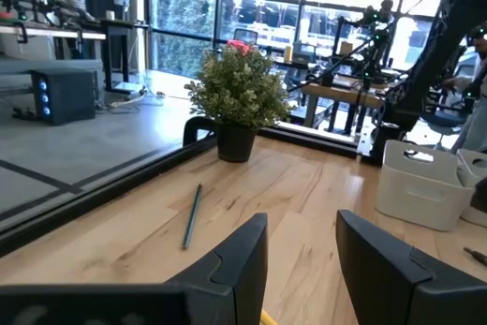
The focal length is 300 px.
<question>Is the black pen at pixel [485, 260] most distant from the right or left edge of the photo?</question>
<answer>Left.</answer>
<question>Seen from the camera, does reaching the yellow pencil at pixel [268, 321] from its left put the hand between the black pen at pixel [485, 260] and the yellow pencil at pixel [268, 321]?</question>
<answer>No.</answer>
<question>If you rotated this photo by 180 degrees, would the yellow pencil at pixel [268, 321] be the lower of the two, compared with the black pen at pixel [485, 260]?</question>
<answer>No.</answer>
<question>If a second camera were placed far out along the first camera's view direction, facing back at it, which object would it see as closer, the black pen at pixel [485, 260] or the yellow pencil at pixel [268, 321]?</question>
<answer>The black pen.</answer>
